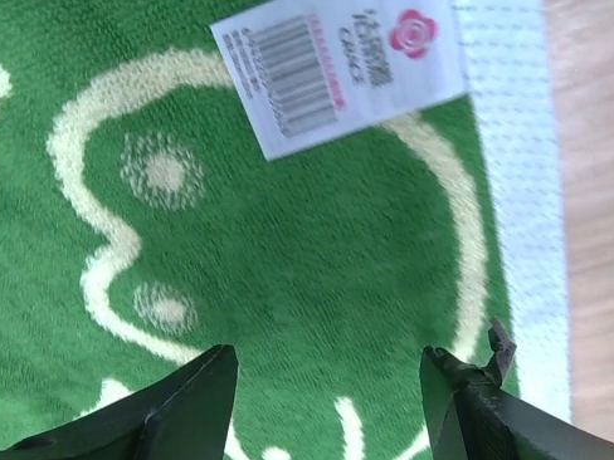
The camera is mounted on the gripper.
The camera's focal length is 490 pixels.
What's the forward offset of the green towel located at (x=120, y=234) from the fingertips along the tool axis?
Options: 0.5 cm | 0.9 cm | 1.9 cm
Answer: 1.9 cm
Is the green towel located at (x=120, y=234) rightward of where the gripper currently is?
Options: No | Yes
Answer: No
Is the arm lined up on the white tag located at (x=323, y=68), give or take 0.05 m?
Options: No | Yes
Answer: No
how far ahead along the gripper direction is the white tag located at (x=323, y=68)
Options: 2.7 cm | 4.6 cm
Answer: 2.7 cm
